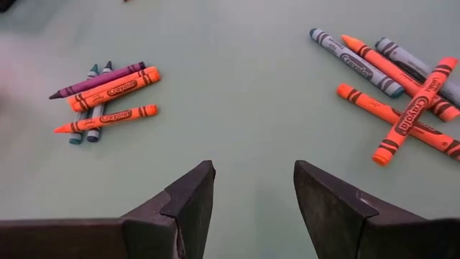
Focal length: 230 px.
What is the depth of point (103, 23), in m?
0.291
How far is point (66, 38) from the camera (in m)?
0.299
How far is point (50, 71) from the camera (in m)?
0.275
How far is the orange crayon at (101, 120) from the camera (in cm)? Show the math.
Real size ≈ 9.4 cm
Endpoints: (54, 132), (156, 108)
Size in the image = √((156 − 54)² + (132 − 108)²) = 105 px
Depth = focal length × real size / size in the image = 230 × 9.4 / 105 = 20.6 cm
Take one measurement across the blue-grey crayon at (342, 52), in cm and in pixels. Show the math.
Real size ≈ 8.5 cm
Endpoints: (310, 30), (400, 94)
Size in the image = √((400 − 310)² + (94 − 30)²) = 110 px
